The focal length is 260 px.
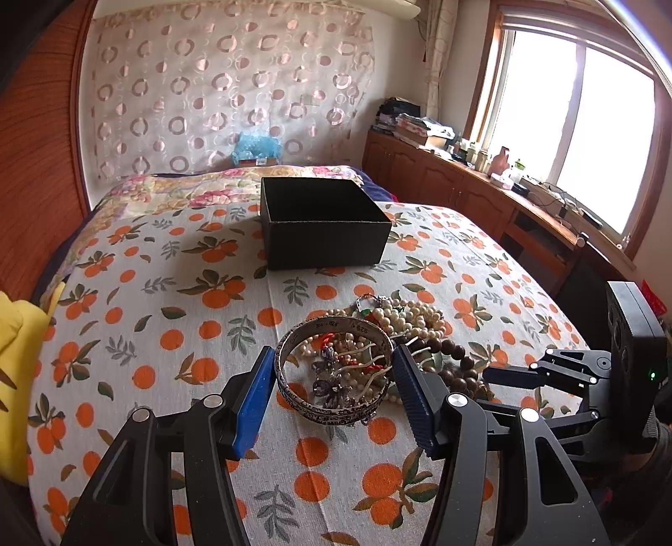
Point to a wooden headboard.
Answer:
(38,168)

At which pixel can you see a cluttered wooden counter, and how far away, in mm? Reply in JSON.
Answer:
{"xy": [483, 176], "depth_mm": 1293}

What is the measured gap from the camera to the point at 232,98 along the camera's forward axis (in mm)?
1436

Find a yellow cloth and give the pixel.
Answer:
[17,374]

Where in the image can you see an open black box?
(323, 218)

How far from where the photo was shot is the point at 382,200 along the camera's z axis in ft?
4.070

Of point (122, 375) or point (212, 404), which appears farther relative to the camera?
point (122, 375)

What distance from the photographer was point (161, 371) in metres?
0.153

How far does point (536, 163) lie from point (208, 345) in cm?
202.5

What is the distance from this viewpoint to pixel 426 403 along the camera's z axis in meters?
0.074

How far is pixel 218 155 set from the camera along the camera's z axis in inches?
66.61

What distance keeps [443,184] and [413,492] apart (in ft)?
5.504

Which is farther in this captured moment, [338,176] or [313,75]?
[313,75]

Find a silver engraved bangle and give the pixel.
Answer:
[336,409]

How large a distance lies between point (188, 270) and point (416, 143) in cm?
185.1

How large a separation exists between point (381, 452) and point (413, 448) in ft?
0.077

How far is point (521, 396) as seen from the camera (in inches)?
7.31

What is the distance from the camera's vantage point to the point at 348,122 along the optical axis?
6.185 ft

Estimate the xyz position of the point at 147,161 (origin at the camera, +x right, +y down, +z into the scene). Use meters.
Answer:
(-1.448, -0.959, 1.427)

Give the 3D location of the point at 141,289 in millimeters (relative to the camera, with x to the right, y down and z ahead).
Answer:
(-192, 4, 204)

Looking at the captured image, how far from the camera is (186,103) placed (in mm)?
1285

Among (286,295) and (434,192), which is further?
(434,192)
